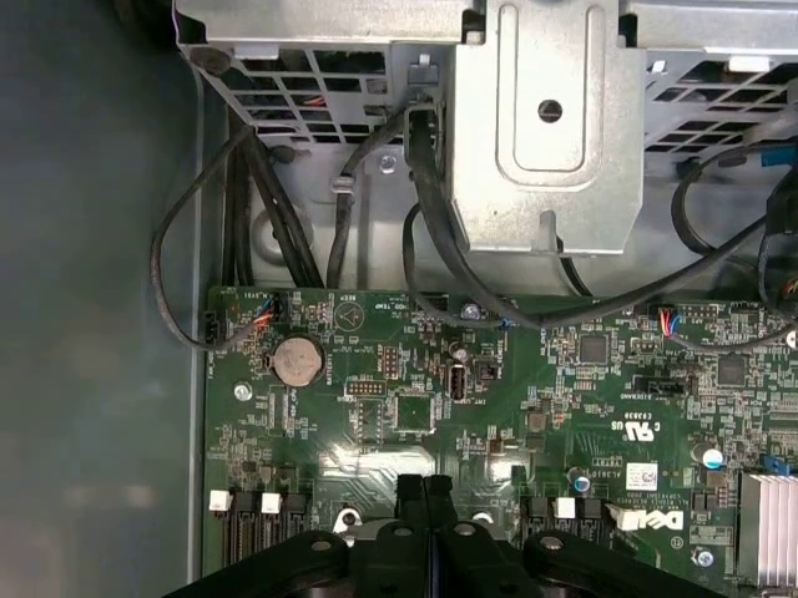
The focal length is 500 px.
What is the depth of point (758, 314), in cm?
20.4
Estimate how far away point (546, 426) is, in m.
0.21
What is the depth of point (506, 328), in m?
0.21
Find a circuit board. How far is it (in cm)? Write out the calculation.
Position in the image: (594, 410)
Endpoints: (208, 379), (762, 461)
Span in the image = √((762 − 208)² + (461 − 379)²) = 560 px
Real span ≈ 23.5 cm
Distance from the camera = focal length × real span / span in the image = 500 × 23.5 / 560 = 21.0 cm
